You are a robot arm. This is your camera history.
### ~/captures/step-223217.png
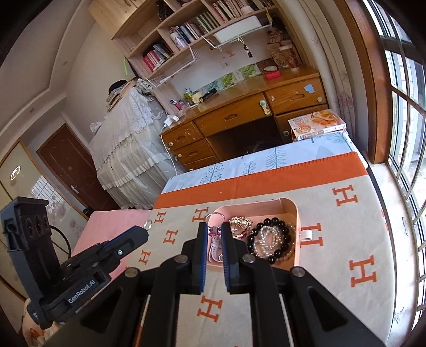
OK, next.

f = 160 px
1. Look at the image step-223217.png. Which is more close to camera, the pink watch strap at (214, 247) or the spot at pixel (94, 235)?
pink watch strap at (214, 247)
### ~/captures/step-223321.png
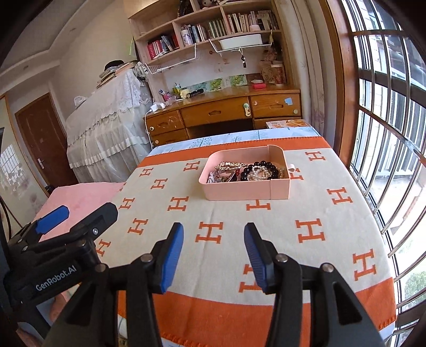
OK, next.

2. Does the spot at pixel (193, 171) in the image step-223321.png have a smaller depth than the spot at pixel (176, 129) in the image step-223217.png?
yes
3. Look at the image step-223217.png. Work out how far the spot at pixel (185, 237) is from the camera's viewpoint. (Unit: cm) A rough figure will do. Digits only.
40
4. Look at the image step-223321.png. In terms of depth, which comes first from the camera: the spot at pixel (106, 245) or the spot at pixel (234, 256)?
spot at pixel (234, 256)
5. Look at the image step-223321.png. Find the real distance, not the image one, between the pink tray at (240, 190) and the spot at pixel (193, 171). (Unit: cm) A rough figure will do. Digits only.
19
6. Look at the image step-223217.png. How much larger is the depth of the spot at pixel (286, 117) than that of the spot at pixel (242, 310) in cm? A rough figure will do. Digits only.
60
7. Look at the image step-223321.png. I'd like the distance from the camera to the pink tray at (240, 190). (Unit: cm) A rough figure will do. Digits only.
31
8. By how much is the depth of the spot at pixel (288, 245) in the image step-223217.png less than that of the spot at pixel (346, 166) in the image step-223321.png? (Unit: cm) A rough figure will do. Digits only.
51
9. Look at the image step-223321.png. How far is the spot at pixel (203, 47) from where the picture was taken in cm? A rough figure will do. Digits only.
103
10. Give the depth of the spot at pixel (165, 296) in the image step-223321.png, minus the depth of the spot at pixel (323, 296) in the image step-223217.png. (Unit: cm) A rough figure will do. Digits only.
16
